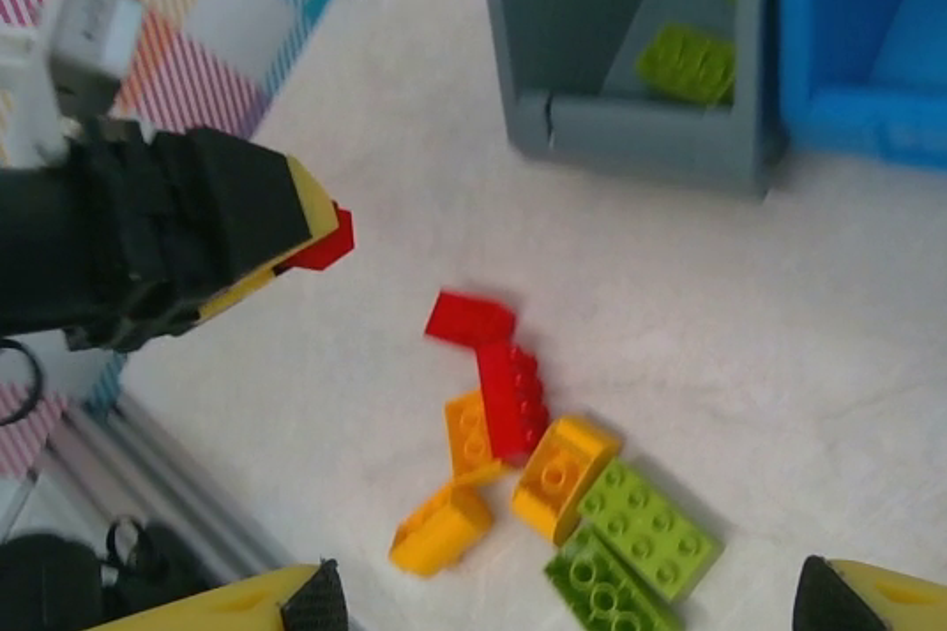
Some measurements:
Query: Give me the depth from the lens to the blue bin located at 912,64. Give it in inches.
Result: 13.4in
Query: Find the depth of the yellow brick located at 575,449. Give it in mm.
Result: 346mm
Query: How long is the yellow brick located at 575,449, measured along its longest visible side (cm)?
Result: 5.9cm
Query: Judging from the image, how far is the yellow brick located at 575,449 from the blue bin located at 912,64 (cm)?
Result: 25.4cm
